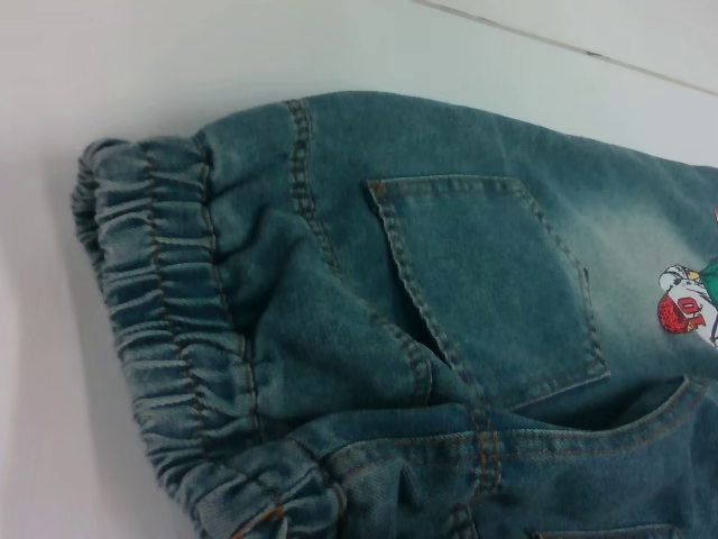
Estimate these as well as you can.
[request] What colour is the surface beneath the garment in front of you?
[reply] White
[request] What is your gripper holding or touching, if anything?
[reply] No gripper is visible in the view, and nothing is seen being held.
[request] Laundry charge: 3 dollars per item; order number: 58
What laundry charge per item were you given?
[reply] 3 dollars
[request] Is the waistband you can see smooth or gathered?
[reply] The waistband is gathered into ruffled folds.
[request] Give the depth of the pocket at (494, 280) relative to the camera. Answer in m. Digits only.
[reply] 0.326
